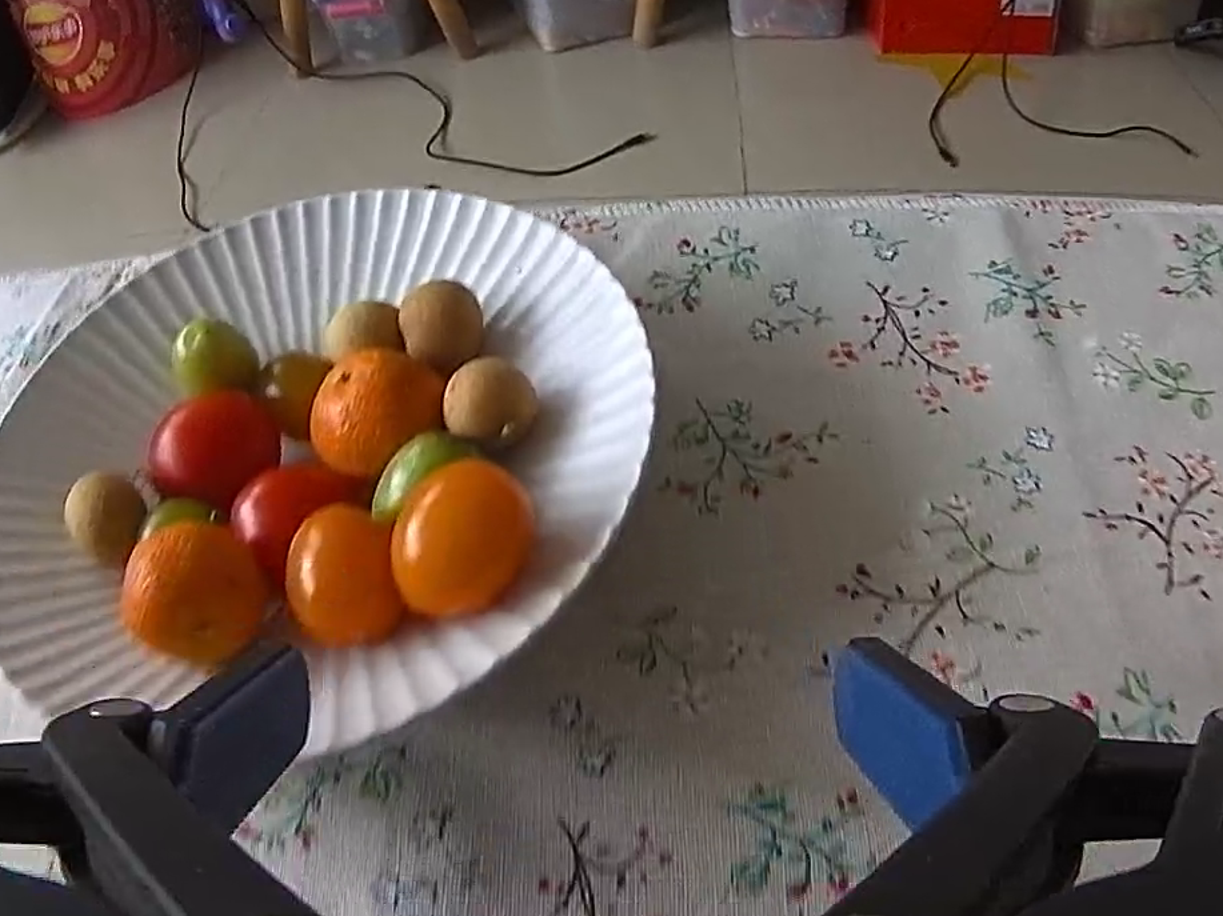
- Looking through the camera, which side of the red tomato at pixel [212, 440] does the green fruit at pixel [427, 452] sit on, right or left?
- Right
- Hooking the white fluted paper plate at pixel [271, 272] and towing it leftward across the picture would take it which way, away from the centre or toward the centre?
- Away from the centre
